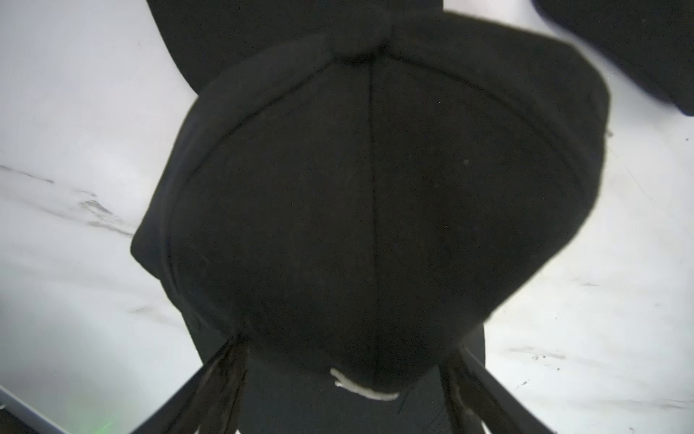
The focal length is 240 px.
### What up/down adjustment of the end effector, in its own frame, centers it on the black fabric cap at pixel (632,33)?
You'd move 4.3 in up.

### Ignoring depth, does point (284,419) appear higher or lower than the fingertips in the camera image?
Point (284,419) is lower in the camera image.

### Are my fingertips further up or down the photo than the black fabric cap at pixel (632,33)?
In the photo, the fingertips appear further down.

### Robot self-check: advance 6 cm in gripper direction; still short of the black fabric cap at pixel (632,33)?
Yep.

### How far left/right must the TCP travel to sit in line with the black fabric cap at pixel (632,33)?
Should be 6.2 in right.

